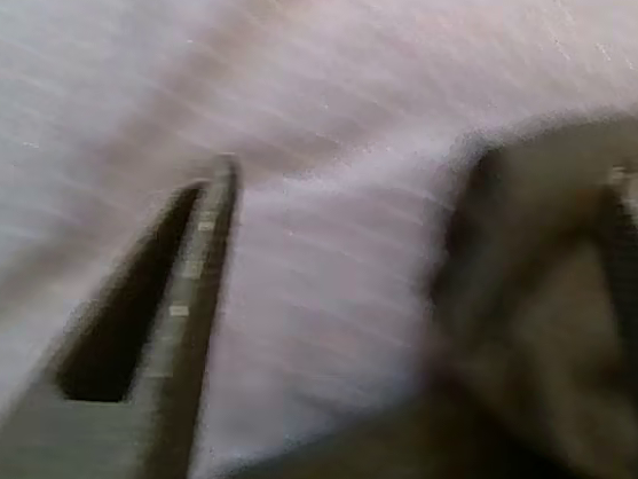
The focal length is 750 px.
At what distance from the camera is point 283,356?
6.42 inches

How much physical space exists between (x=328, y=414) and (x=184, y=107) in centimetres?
7.7

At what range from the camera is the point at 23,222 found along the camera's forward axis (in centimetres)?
16.3

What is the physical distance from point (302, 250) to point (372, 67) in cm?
5.0

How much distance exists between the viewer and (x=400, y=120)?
18.1cm

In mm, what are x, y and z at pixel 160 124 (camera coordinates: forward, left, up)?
(172, 36, 27)

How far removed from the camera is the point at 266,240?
0.557 feet

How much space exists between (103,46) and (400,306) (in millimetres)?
90

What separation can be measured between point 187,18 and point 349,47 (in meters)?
0.040

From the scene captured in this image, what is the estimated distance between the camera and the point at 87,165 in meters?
0.168

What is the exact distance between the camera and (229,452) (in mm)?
157

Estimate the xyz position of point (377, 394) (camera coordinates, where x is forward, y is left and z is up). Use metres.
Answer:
(0.165, -0.013, -0.034)

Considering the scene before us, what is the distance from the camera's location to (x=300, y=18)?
18.2 cm

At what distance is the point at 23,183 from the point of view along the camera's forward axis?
165 millimetres

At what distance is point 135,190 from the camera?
0.553 feet

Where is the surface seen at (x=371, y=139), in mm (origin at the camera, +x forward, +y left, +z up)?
(179, -13, 24)

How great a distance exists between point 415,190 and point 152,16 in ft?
0.244

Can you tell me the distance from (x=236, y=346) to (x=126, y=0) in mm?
85
